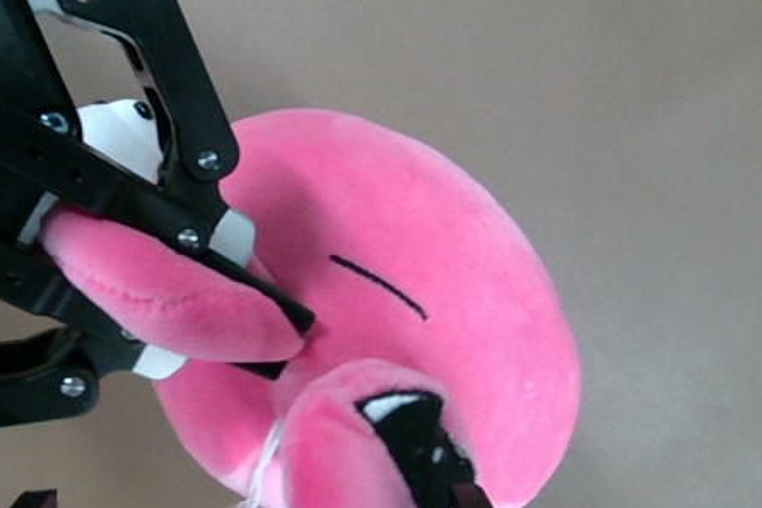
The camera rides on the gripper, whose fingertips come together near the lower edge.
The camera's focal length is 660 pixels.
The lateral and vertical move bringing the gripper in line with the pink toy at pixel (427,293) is 0.045 m right and 0.049 m up.
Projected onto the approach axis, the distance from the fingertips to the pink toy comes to 0.016 m.
